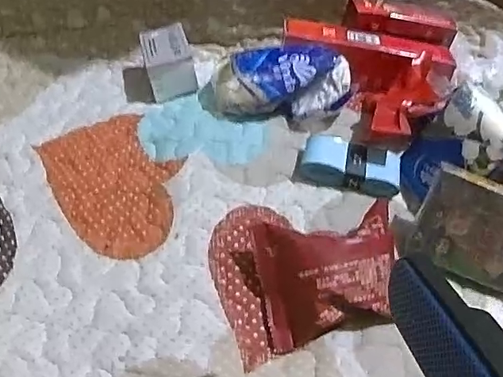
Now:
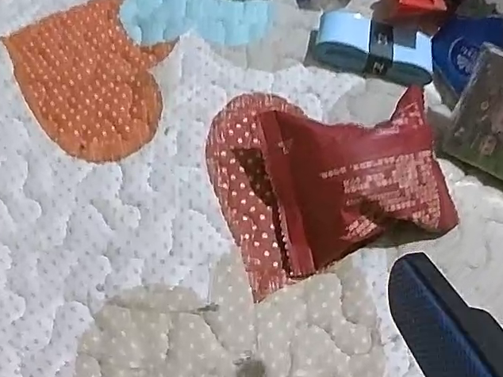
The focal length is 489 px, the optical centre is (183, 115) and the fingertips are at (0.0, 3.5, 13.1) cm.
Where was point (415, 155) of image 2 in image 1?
[375, 258]
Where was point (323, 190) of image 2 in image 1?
[300, 286]
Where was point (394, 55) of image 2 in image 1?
[367, 172]
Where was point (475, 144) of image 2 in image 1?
[432, 245]
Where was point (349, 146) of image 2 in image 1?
[322, 252]
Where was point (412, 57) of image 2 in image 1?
[382, 173]
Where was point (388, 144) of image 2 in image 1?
[353, 250]
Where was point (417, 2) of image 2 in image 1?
[387, 128]
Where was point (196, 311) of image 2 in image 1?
out of view
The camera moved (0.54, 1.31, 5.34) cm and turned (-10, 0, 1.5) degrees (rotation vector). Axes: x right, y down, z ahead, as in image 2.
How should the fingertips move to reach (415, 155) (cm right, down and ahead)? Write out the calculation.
Match in image 1: (375, 258)
Lens distortion: large, but it mostly cancels out here
Without the rotation = (375, 258) rotated by (10, 0, -1.5) degrees = (371, 164)
Shift in x = 371 - 415 = -44 px
Pixels from centre = 371 - 183 = 188 px
Depth = (focal length · move right - pixels from centre · move ahead) / shift = (489 · 0.54 - 188 · 5.34) / (-44) = (264.06 - 1003.92) / (-44) = -739.86 / (-44) = 16.8 cm
Right of the camera ≈ 8.7 cm
Down from the camera ≈ 1.5 cm
From the fingertips = (right, down, depth) - fingertips = (8.7, 1.5, 16.8) - (0.0, 3.5, 13.1) = (8.7, -2.0, 3.7) cm
If I closed now, would that point be between the fingertips? no
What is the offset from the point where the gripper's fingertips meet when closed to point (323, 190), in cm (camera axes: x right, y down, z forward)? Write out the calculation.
Match in image 1: (300, 286)
Lens distortion: too large to triangulate
Estimated depth ≈ 17.9 cm
Right of the camera ≈ 5.3 cm
Down from the camera ≈ 2.9 cm
From the fingertips = (right, down, depth) - fingertips = (5.3, 2.9, 17.9) - (0.0, 3.5, 13.1) = (5.3, -0.6, 4.8) cm
If I closed now, would that point be between the fingertips? no
